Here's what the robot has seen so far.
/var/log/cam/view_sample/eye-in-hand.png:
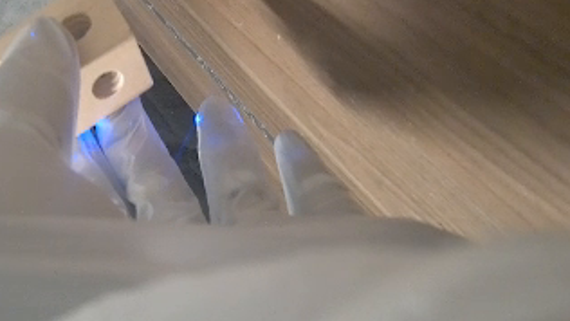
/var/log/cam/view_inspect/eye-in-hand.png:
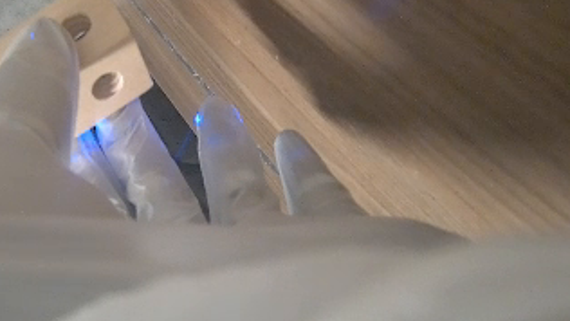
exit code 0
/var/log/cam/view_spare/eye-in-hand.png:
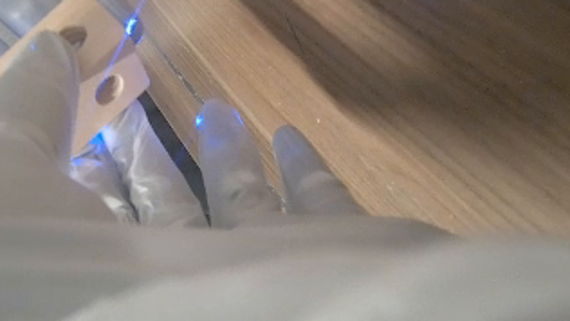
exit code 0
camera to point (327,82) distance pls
21.8 centimetres
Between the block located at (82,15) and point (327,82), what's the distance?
12.5 centimetres
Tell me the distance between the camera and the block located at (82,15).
13.0 centimetres
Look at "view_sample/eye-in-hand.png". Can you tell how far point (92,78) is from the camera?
13.5 centimetres
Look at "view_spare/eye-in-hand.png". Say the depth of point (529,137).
14.4 centimetres
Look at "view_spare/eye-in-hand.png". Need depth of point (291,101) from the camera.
26.5 centimetres
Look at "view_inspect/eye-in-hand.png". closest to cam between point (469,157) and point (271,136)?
point (469,157)
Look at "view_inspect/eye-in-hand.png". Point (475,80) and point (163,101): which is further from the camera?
point (163,101)
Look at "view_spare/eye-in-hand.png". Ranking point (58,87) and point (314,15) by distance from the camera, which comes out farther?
point (314,15)
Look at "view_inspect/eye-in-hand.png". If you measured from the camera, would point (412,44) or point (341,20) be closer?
point (412,44)
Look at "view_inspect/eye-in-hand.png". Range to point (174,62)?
44.8 centimetres
